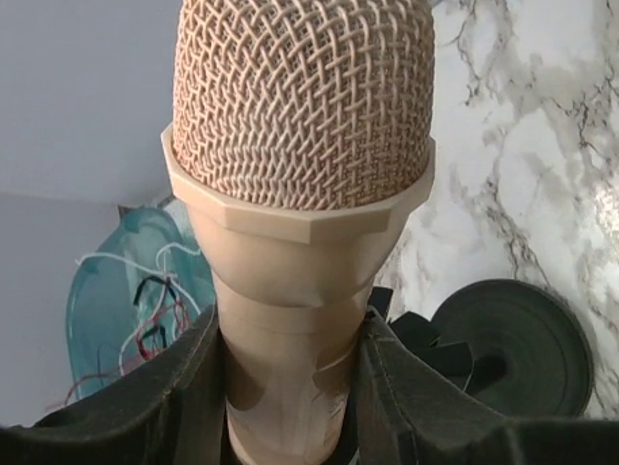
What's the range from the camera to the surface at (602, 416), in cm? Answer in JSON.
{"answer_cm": 32.2}
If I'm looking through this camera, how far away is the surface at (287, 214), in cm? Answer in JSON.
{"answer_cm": 7.8}
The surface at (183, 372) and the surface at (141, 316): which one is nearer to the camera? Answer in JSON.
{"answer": "surface at (183, 372)"}
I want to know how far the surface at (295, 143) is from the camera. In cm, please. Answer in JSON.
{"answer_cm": 7.6}
